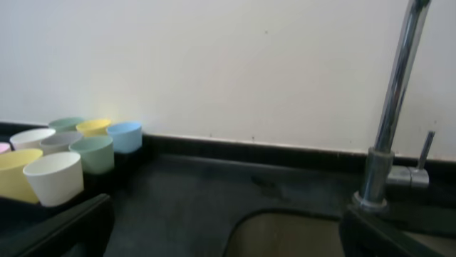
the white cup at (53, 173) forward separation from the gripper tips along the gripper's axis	206 mm
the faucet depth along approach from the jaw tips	227 mm
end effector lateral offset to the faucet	238 mm right
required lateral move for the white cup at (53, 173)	left
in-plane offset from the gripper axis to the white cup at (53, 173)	270 mm left, 149 mm down
